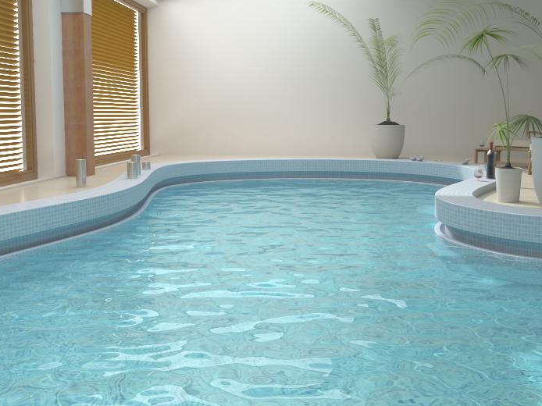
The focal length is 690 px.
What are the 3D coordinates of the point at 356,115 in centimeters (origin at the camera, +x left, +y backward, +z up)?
(-174, -1397, 179)

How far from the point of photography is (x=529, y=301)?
4027mm

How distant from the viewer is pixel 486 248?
5.62m

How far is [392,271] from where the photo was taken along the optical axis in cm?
485

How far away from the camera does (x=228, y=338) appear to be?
345 centimetres

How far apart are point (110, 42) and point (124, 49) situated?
0.74 metres

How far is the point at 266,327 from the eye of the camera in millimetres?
3617

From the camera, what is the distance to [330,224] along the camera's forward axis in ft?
22.7

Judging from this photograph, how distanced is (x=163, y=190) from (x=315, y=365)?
738 centimetres

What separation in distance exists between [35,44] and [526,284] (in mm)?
7029

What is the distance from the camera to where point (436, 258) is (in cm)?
525

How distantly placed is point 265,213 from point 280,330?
4.20 m

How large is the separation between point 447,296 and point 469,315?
397mm

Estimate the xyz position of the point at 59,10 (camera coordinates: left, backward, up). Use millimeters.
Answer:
(2800, -9245, 2557)

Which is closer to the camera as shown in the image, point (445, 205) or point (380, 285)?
point (380, 285)

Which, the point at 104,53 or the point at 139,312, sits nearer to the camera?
the point at 139,312

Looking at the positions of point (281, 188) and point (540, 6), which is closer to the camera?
point (281, 188)

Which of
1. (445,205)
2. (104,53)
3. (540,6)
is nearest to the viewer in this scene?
(445,205)

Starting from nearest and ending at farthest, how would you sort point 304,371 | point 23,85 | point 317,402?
point 317,402 → point 304,371 → point 23,85

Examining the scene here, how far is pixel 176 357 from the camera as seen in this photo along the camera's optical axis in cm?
319

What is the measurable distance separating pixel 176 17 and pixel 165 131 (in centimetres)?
234

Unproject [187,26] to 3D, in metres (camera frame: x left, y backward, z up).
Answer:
(1.71, -14.09, 3.61)

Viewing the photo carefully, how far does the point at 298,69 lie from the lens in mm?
13971
